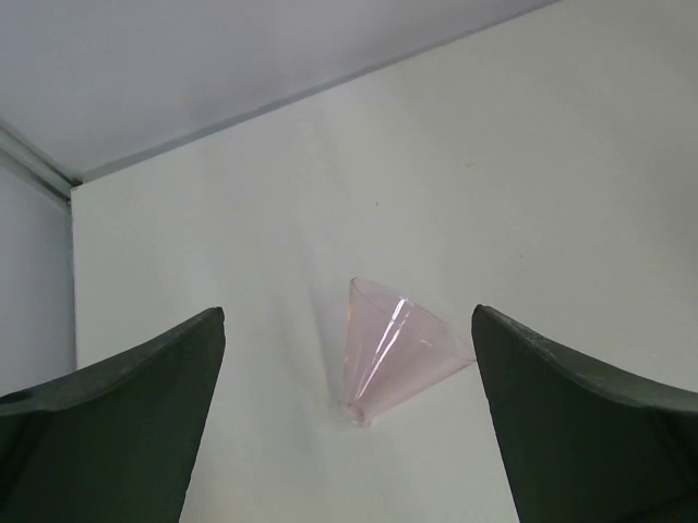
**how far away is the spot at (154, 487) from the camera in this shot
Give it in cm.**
9.7 cm

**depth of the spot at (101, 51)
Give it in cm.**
41.1 cm

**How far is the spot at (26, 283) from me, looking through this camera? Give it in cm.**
43.1 cm

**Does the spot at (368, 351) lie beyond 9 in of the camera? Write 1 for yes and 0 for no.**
1

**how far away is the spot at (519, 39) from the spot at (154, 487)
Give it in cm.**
55.8 cm

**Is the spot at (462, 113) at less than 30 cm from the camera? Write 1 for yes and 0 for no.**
0

